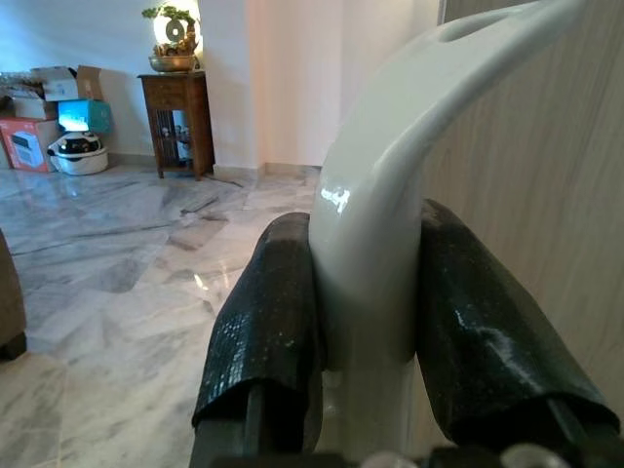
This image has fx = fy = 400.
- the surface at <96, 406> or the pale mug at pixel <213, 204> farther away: not in frame
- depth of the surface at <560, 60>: 0.472 metres
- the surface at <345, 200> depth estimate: 0.066 metres
